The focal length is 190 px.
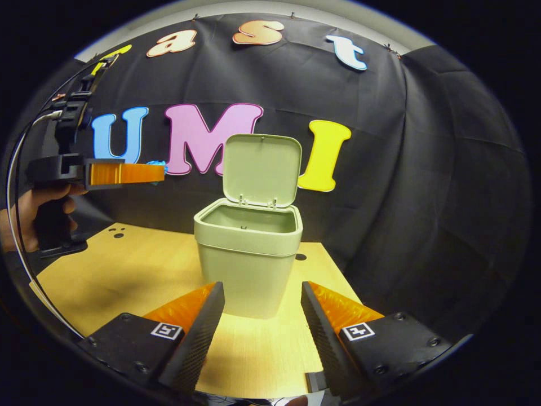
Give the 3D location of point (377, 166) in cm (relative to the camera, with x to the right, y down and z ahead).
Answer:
(44.0, -17.5, 63.9)

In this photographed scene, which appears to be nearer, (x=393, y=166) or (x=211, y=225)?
(x=211, y=225)

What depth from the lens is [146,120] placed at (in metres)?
0.493

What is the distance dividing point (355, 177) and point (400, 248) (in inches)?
15.47

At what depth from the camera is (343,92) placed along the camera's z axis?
519 mm

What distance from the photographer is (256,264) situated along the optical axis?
0.311m

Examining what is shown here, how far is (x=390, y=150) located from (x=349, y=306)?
76.2 cm

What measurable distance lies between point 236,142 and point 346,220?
23.70 inches

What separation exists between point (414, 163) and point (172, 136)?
934mm

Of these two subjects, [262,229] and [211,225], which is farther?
[262,229]

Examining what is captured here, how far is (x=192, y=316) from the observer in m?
0.082

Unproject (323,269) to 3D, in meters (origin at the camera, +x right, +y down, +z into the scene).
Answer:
(0.206, 0.286, 0.627)

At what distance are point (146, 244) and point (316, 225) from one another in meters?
0.760

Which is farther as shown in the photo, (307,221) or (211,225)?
(307,221)

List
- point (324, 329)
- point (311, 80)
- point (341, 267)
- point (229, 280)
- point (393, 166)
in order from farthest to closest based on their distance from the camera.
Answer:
point (341, 267) > point (393, 166) > point (311, 80) > point (229, 280) > point (324, 329)

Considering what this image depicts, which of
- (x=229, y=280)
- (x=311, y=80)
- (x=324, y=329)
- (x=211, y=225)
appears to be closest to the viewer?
(x=324, y=329)

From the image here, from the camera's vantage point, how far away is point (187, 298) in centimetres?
10.2

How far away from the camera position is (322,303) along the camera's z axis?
0.331 feet

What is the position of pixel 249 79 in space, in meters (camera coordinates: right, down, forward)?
(-0.066, -0.494, 0.490)

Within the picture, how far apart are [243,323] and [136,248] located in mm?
561

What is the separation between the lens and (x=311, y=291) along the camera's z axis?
4.71 inches

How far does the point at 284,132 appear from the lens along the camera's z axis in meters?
0.575

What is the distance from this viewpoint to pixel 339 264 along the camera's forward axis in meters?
0.858
